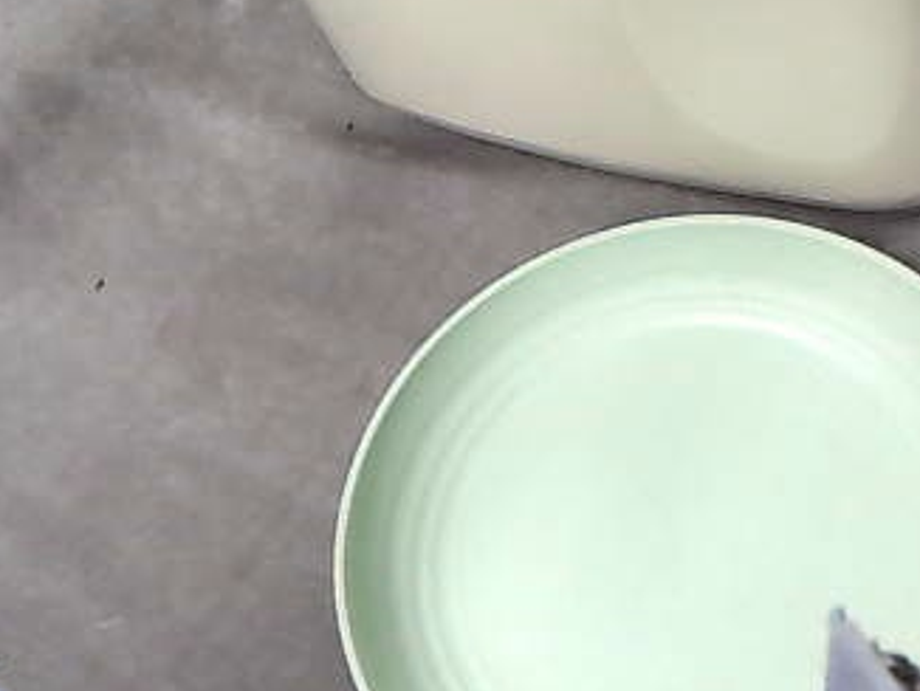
Input: The plate near column 695, row 435 lands on which side, right or left, if the image is flipped side-to-side?
Output: left
Input: Where, left or right, would the plate near column 695, row 435 be in a top-bottom flipped copy of the picture?
Output: right
